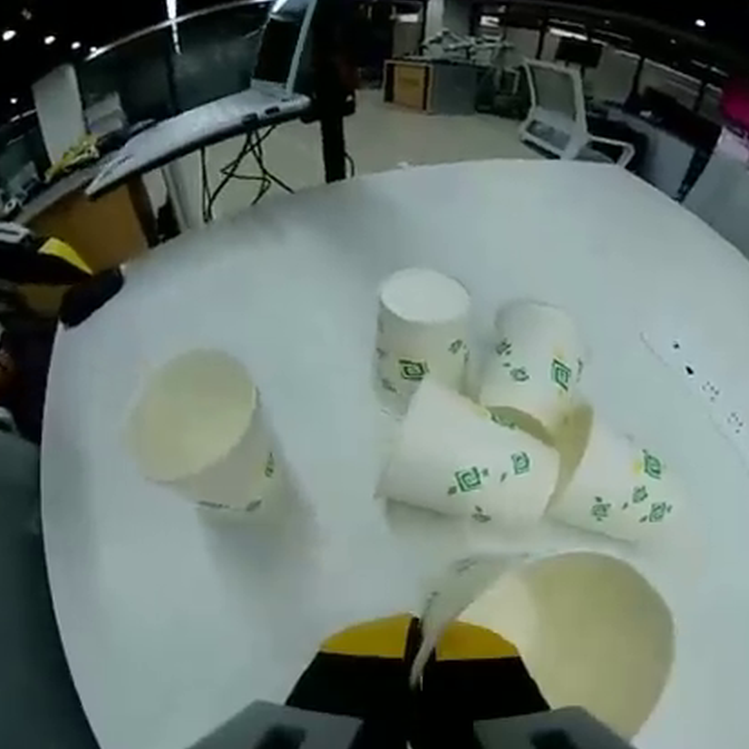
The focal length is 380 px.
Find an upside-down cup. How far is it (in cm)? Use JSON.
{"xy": [421, 338], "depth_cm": 20.5}
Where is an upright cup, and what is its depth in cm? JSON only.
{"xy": [204, 428], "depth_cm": 15.2}
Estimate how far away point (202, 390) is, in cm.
16.2
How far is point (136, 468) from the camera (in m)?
0.224
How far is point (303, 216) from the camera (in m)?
0.413
